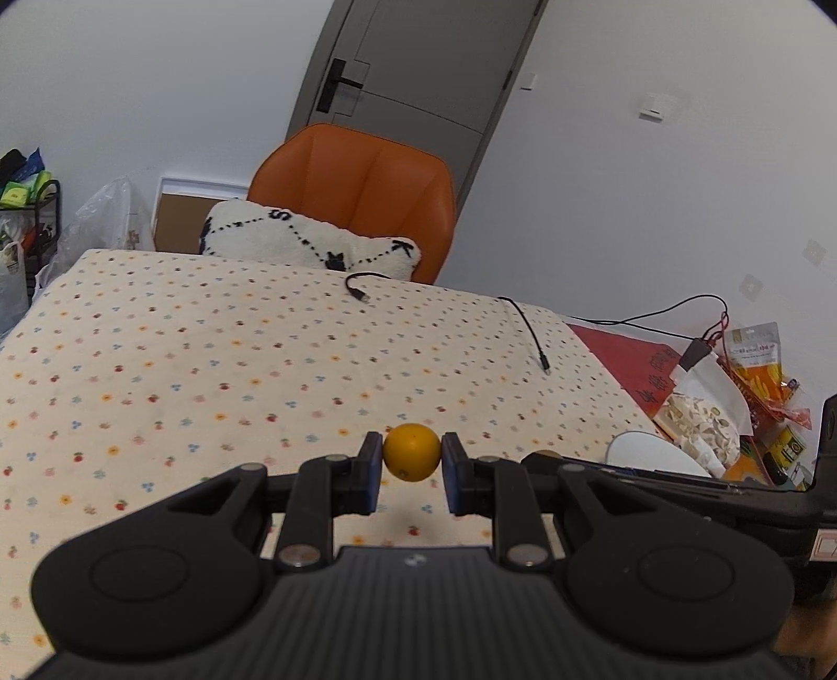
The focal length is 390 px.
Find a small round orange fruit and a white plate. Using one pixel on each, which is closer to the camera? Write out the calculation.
Small round orange fruit: at (411, 447), depth ~ 14.7 cm
White plate: at (632, 449), depth ~ 32.8 cm
Compare the depths: 14.7 < 32.8
Answer: small round orange fruit
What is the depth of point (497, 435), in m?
0.331
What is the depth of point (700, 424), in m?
0.407
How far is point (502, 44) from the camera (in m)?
1.337
